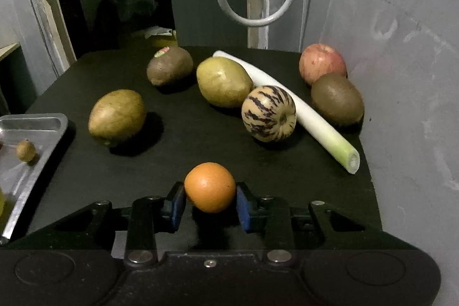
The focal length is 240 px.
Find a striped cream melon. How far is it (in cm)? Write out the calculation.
Pixel: (268, 110)
Edge pixels: (266, 86), (271, 141)
Span in the image = √((271 − 266)² + (141 − 86)²) = 55 px
True span ≈ 4.8 cm
Depth = focal length × true span / span in the image = 240 × 4.8 / 55 = 20.9 cm
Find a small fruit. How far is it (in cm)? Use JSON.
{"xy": [210, 186], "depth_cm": 13.2}
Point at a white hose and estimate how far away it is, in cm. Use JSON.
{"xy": [266, 22], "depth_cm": 50.0}
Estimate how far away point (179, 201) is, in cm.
11.7
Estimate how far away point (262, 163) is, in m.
0.209
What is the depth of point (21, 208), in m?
0.164
